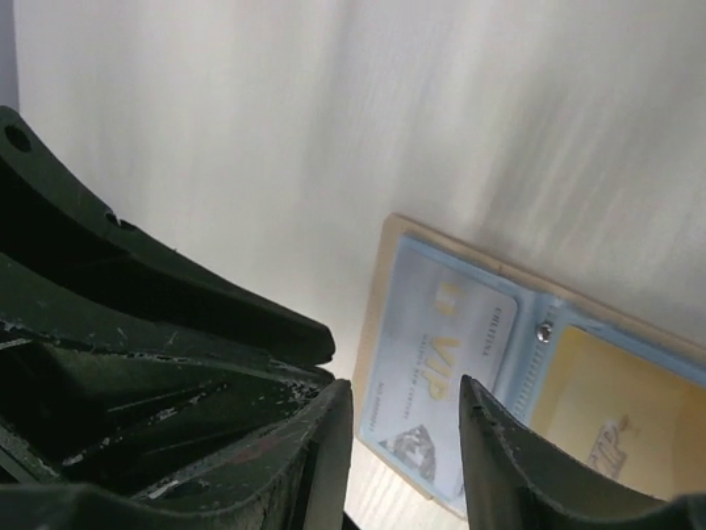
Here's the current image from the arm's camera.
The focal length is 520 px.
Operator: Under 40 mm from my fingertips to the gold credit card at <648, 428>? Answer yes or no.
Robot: No
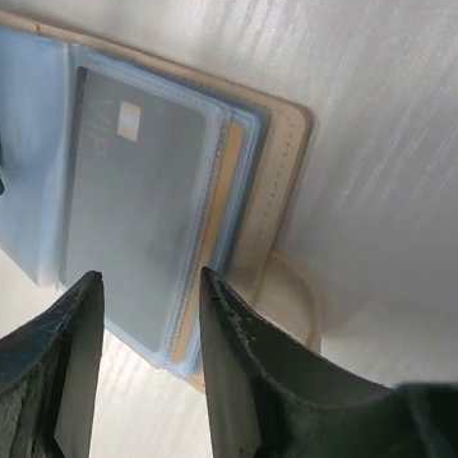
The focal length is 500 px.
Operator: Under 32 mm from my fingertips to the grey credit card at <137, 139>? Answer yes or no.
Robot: No
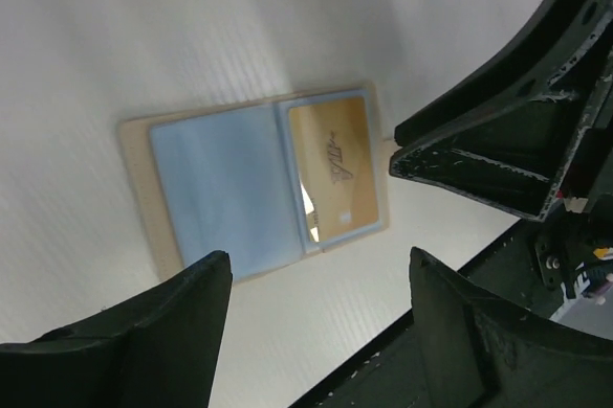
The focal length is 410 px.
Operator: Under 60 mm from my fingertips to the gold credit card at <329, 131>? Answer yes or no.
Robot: No
